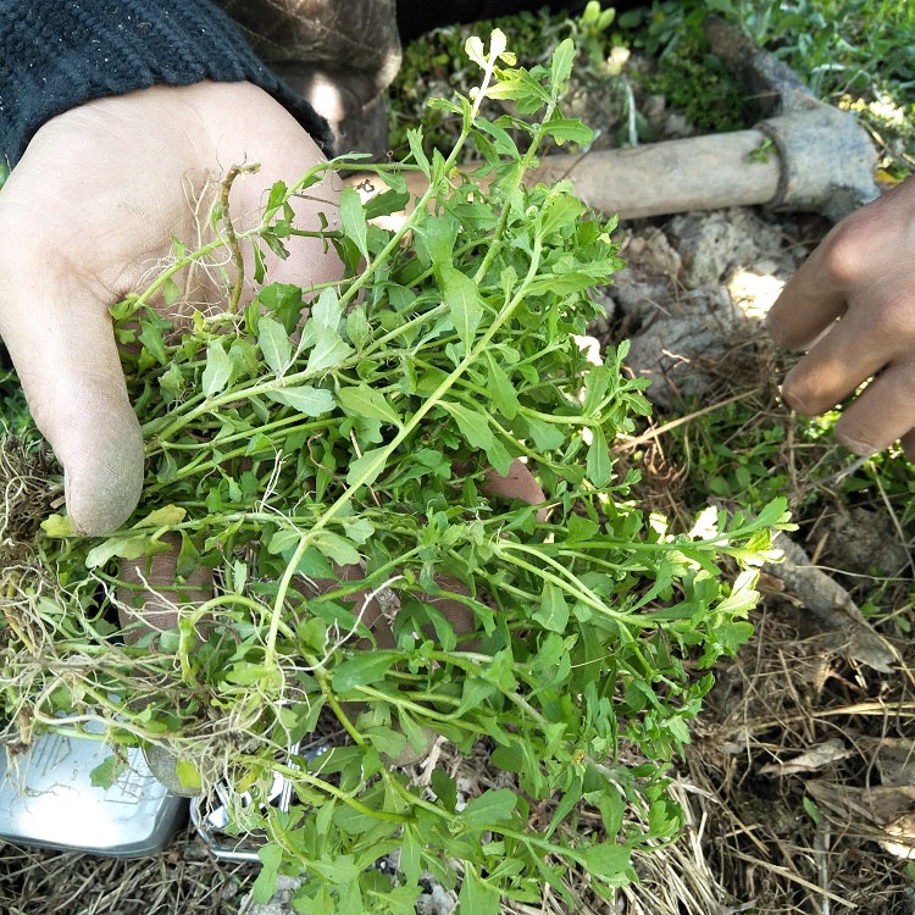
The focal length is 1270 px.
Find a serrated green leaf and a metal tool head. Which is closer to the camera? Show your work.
Serrated green leaf: at (461, 303), depth ≈ 46.4 cm
Metal tool head: at (803, 131), depth ≈ 78.6 cm
Comparison: 46.4 < 78.6
Answer: serrated green leaf
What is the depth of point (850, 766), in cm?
67.3
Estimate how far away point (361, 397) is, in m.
0.476
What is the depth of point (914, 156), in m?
0.827
